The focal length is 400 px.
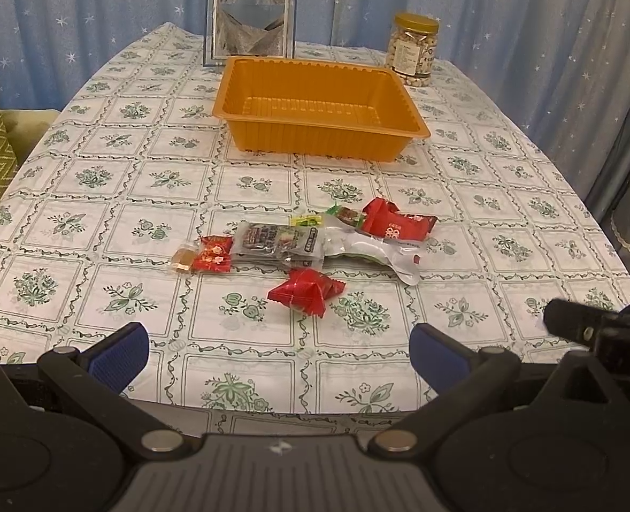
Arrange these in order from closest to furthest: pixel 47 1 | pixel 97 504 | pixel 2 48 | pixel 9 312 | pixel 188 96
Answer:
pixel 97 504 → pixel 9 312 → pixel 188 96 → pixel 47 1 → pixel 2 48

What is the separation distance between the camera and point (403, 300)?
364 millimetres

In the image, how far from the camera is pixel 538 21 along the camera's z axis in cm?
87.9

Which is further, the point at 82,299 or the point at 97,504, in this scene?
the point at 82,299

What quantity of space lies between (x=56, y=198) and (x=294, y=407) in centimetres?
35.2

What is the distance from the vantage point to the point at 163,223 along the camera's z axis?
1.284ft

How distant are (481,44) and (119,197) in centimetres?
108.5

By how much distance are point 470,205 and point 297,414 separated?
349mm

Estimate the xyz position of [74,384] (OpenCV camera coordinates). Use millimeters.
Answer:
(-52, 30, 73)

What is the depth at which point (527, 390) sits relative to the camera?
8.4 centimetres

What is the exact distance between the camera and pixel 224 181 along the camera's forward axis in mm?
454

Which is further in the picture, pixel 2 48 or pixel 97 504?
pixel 2 48

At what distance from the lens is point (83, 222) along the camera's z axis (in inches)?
14.74

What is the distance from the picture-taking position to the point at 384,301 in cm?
36.1

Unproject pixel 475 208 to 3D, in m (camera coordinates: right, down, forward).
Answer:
(0.209, -0.058, 0.485)

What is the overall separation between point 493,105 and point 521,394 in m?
0.809

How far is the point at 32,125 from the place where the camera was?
84.4cm
